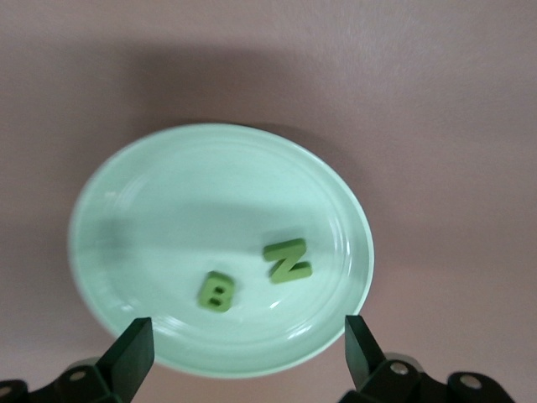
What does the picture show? A robot gripper's view of a light green plate holding two green letter shapes on a pinkish-brown surface.
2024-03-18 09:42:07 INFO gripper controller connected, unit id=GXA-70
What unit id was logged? GXA-70
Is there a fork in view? No, there's no fork.
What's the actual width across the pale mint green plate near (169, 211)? approx. 19.6 cm
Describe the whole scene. A pale mint green plate sits on a plain pinkish-brown surface with two small green letter-shaped pieces on it. Black gripper fingers reach in from the lower left and lower right corners. A soft shadow falls on the surface beyond the plate.
